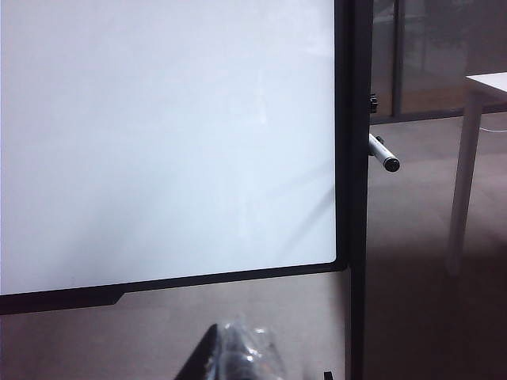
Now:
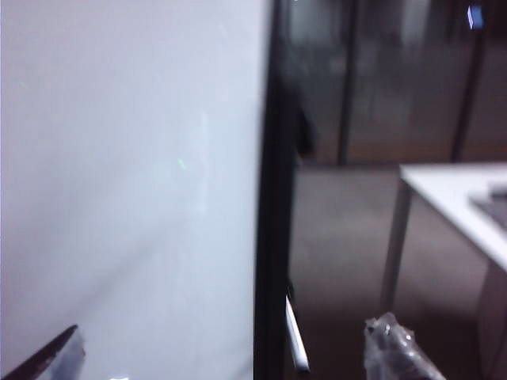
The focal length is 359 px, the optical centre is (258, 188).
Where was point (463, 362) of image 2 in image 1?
out of view
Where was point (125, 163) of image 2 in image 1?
out of view
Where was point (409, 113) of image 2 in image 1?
[467, 54]
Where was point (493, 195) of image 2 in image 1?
out of view
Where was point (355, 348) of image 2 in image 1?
[424, 280]
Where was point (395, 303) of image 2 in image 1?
[465, 240]
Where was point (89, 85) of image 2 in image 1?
out of view
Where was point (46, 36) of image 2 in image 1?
out of view
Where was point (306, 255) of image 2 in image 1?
hidden
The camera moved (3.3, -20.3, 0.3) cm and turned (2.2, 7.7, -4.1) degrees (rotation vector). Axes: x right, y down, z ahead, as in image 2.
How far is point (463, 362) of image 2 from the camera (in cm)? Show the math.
In image 1: out of view, so can't triangulate
Depth ≈ 146.5 cm
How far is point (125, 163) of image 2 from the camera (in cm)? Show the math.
In image 1: out of view, so can't triangulate
Depth ≈ 35.4 cm
